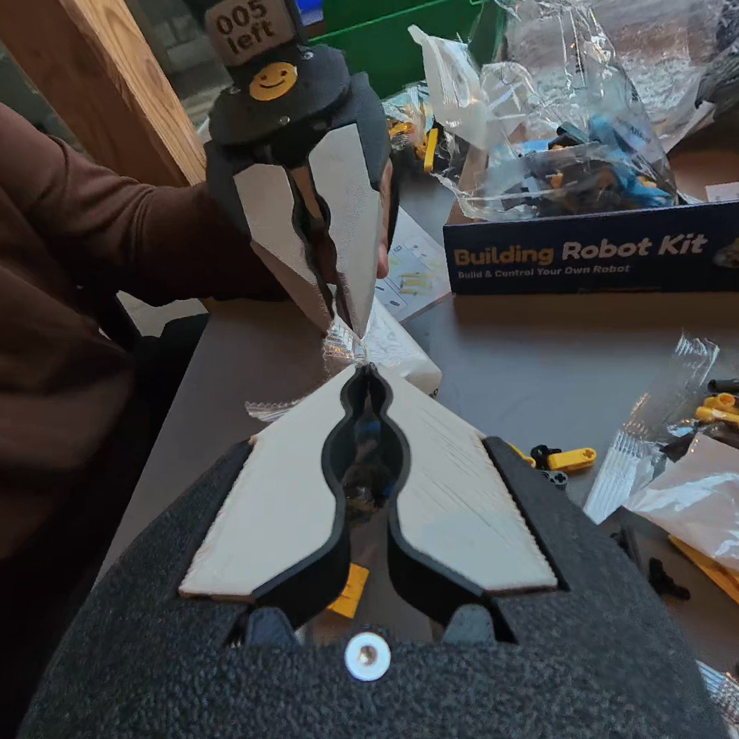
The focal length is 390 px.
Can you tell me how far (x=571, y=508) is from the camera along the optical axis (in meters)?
0.076

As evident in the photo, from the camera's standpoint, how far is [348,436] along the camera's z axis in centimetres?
10.1

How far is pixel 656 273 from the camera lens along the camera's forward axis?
250 millimetres

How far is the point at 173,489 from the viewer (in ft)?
0.870

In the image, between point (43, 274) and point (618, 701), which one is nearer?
point (618, 701)

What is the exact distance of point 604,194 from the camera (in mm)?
277

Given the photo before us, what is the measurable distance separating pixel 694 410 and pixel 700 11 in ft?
1.275

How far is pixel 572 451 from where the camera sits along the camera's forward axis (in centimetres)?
20.1

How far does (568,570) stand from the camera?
0.209 feet

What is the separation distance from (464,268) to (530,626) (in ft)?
0.857

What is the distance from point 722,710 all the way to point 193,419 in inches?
12.95

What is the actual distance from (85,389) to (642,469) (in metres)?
0.444

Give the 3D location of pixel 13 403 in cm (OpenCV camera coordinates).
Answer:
(-28.4, 3.1, 31.1)

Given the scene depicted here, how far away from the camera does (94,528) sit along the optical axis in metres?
0.357

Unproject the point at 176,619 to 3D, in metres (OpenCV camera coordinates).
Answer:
(-0.029, 0.039, 0.056)

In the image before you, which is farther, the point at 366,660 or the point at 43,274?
the point at 43,274

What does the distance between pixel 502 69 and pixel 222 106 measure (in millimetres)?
237

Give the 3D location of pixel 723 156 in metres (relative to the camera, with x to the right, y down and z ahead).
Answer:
(0.277, -0.162, 0.325)

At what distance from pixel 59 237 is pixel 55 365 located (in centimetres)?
11.6

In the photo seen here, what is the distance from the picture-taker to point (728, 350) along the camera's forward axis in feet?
0.731
